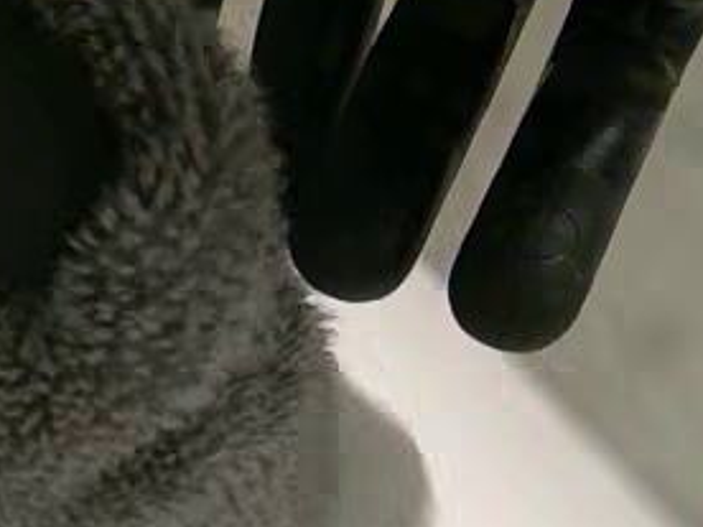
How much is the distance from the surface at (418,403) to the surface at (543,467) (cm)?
Around 9.2 cm
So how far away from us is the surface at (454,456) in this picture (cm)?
Around 50.6 cm
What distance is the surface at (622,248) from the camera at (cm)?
Around 64.0 cm
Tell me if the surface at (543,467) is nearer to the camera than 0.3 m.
No
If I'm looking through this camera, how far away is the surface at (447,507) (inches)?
Around 18.4 in
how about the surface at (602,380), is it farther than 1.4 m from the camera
No
